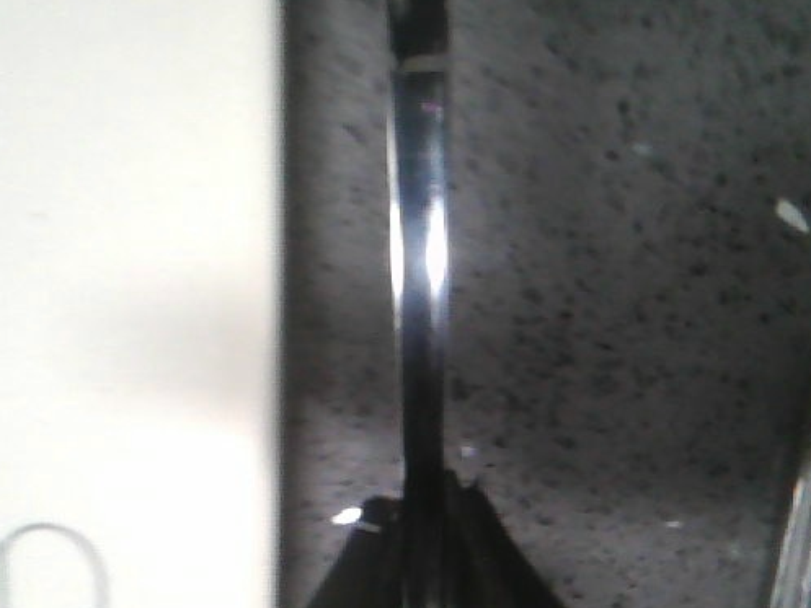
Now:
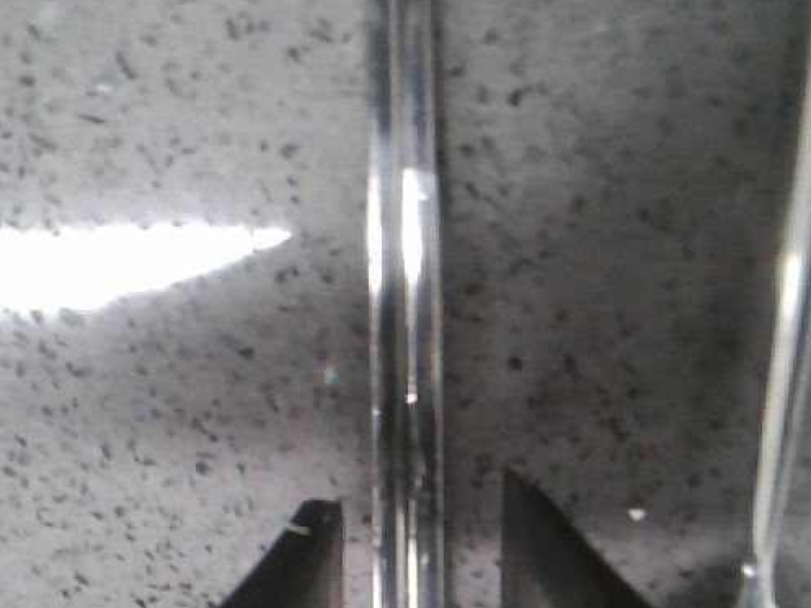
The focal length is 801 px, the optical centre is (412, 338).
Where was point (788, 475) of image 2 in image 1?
out of view
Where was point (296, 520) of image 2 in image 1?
on the gripper
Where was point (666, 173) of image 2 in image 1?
out of view
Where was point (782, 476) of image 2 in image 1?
out of view
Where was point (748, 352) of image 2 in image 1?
out of view
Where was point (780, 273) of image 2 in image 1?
out of view
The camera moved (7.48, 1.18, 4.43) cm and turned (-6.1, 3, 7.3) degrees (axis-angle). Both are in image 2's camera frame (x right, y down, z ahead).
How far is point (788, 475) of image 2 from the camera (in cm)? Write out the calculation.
Match in image 1: out of view, so can't triangulate
Estimated depth ≈ 14.0 cm
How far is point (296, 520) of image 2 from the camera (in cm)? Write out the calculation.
Match in image 1: it moves with the camera, so can't triangulate
Estimated depth ≈ 10.4 cm
